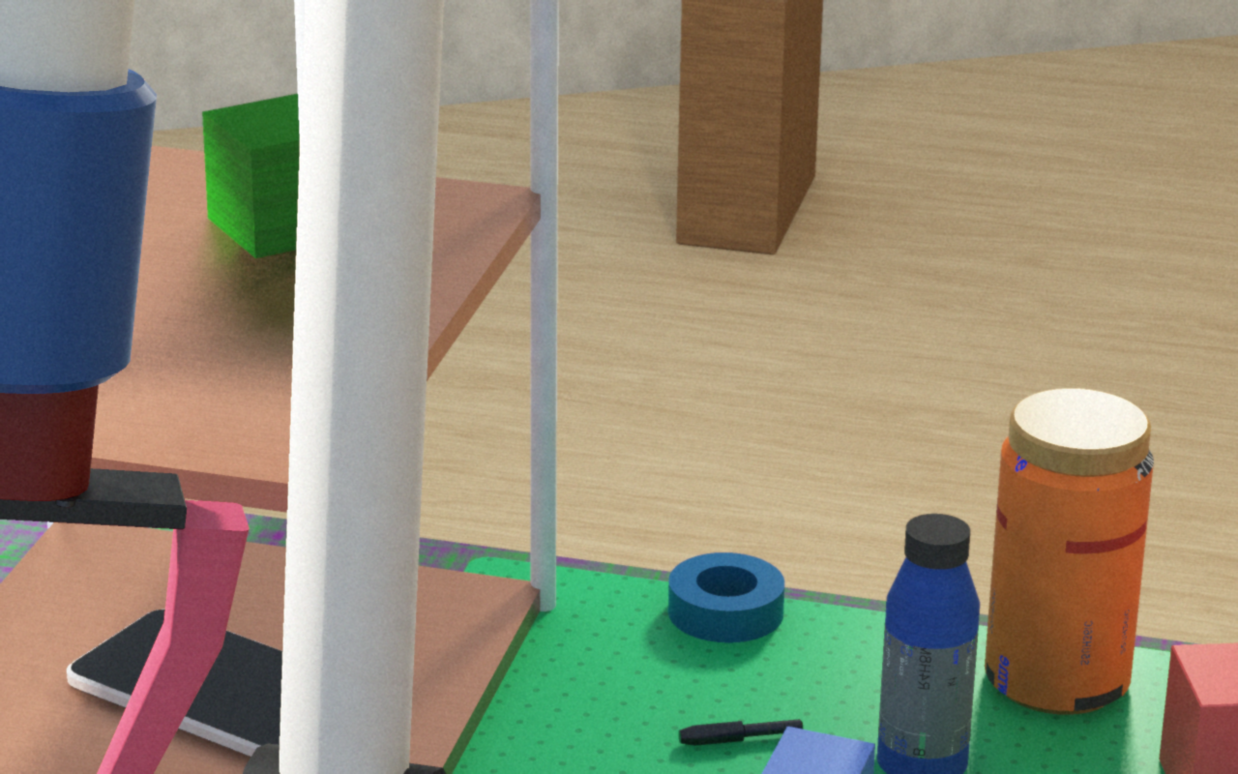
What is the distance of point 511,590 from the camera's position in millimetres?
1568

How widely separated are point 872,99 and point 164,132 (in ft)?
3.671

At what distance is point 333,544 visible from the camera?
1.022 metres

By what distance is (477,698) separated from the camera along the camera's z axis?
1475 mm

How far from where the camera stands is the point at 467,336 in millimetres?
4017

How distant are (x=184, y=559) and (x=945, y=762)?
0.780 metres

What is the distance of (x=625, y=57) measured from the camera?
4822mm

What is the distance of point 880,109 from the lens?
477.9 cm

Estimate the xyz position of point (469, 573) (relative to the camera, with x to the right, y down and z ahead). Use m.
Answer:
(-0.078, 0.098, 1.584)

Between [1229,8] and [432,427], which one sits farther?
[1229,8]

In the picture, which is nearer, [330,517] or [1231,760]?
[330,517]

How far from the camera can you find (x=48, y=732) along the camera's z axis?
4.734 feet

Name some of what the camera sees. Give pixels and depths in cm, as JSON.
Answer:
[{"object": "plug", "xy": [732, 731], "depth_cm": 146.1}, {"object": "jar", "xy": [1069, 550], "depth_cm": 144.5}]

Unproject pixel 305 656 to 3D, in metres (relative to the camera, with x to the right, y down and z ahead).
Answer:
(-0.108, 0.092, 1.036)

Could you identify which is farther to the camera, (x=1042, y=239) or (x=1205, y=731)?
(x=1042, y=239)

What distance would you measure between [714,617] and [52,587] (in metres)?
0.343

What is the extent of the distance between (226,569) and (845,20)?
426.1 cm

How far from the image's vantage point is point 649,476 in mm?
3670
